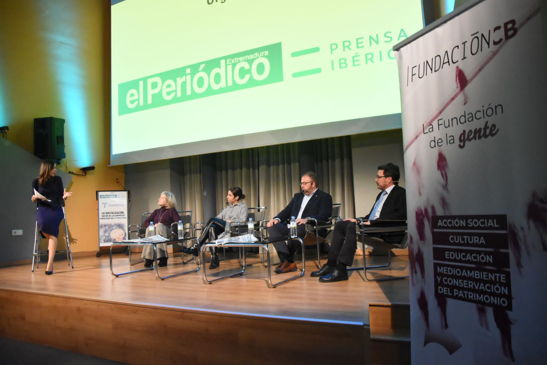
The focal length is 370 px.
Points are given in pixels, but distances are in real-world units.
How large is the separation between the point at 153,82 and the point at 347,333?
15.6ft

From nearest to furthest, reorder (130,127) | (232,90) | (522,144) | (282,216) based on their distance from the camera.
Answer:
1. (522,144)
2. (282,216)
3. (232,90)
4. (130,127)

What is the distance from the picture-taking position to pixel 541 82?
114 cm

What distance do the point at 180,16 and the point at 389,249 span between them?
164 inches

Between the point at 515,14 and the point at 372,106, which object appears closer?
the point at 515,14

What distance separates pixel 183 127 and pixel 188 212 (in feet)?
5.04

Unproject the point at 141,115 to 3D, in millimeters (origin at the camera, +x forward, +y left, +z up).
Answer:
(5586, 1983, 1003)

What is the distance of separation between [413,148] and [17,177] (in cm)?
563

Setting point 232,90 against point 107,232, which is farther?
point 107,232

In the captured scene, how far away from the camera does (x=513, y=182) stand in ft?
3.98

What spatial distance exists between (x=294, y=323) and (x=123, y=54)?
5375mm

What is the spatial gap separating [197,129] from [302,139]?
1.57 meters

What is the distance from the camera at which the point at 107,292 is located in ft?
9.44

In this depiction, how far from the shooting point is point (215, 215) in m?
5.82

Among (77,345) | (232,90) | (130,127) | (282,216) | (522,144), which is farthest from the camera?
(130,127)

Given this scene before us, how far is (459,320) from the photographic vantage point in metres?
1.34

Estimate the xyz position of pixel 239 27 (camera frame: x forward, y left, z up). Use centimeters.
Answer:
(473, 43, 197)

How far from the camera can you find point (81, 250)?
615 centimetres

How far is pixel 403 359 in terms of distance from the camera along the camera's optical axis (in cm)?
182

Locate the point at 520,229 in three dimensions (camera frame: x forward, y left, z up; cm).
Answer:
(119, -79, -15)

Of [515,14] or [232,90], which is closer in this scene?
[515,14]

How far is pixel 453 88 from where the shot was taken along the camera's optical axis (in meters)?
1.40

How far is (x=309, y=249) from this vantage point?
5082 millimetres
